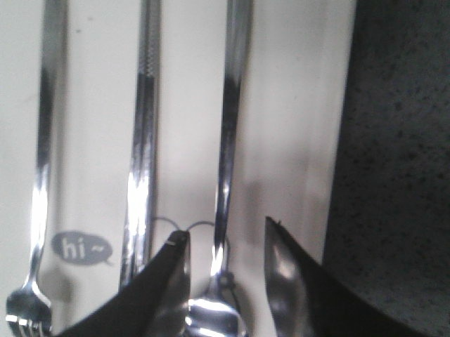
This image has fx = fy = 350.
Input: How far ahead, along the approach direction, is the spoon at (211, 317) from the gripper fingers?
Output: Looks like 21 mm.
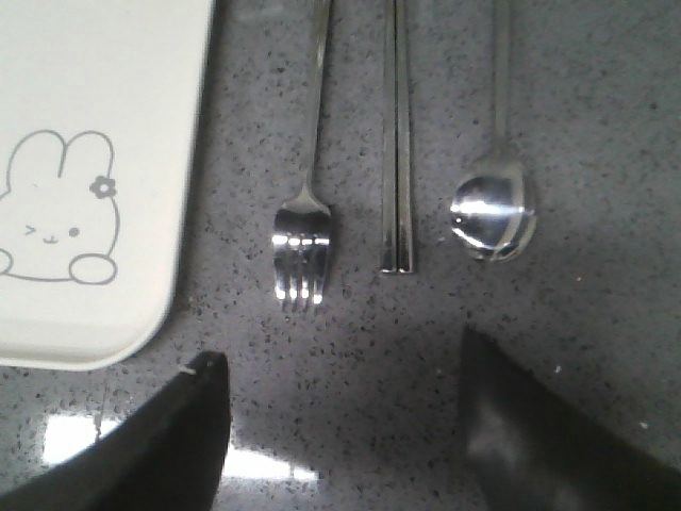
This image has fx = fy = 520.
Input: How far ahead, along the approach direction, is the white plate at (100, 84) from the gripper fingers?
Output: Looks like 162 mm.
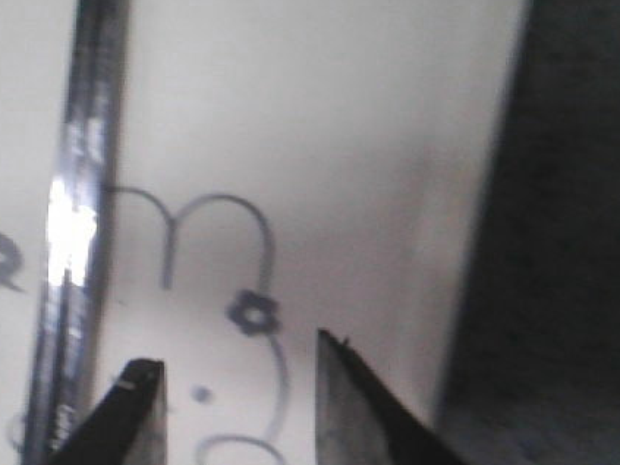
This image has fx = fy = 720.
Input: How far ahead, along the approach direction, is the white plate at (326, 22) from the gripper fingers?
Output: Looks like 57 mm.
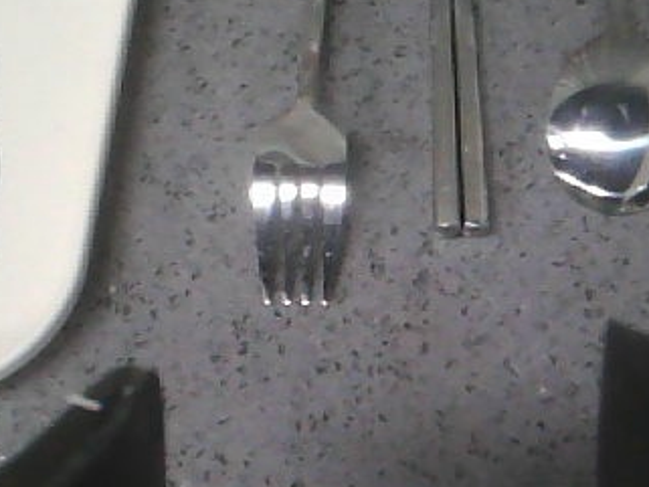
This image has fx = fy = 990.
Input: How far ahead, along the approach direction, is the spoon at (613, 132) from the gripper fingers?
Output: Looks like 155 mm.
